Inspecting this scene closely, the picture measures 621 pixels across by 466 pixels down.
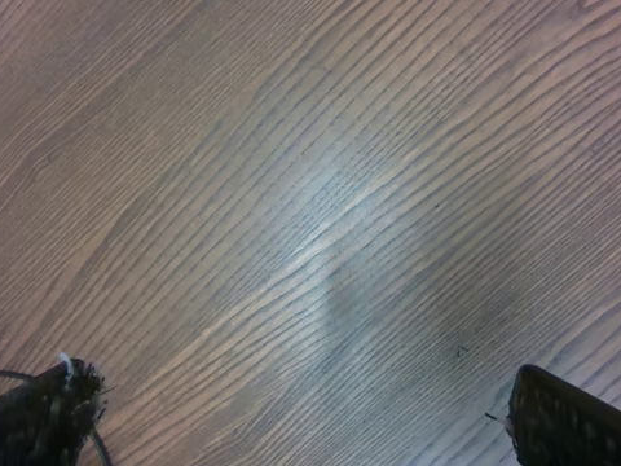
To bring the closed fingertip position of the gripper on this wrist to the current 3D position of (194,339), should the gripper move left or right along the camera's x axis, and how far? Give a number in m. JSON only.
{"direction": "left", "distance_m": 0.091}

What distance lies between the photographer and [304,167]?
320 mm

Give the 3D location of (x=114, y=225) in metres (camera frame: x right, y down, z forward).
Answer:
(-0.163, -0.006, 0.347)

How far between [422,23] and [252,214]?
19.0 centimetres

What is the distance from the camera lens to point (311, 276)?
12.43 inches

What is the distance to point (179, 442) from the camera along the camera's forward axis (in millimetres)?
329

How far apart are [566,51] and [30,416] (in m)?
0.35

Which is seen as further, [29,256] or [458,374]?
[29,256]

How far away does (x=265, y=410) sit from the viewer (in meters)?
0.32

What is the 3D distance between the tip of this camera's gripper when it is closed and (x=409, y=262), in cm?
22.1

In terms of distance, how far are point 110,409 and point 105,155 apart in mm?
210

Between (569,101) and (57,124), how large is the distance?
40.5 cm

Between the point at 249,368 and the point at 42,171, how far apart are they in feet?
0.81

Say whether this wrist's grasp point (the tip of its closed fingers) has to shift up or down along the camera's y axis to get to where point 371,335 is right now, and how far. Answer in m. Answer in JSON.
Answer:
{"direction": "down", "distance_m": 0.040}

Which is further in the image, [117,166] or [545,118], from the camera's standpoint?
[117,166]

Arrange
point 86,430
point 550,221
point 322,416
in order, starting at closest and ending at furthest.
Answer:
point 86,430, point 550,221, point 322,416

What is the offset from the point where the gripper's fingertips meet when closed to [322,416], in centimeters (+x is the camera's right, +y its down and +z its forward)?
(1.0, 10.1, 21.5)

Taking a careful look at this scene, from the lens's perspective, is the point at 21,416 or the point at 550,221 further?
the point at 550,221

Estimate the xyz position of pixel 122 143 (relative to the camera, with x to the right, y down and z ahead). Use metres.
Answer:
(-0.157, -0.075, 0.349)

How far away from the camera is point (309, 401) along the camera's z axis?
1.024 ft

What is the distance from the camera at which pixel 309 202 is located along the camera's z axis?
12.52 inches

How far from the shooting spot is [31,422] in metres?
0.07

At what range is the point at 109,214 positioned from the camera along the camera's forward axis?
34.8cm

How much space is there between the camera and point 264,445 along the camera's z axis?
0.32m

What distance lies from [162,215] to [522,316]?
28.0 centimetres

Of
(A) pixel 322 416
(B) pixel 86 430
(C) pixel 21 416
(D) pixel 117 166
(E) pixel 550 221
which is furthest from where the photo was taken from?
(D) pixel 117 166

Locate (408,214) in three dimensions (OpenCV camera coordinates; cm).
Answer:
(7.1, -1.4, 30.5)
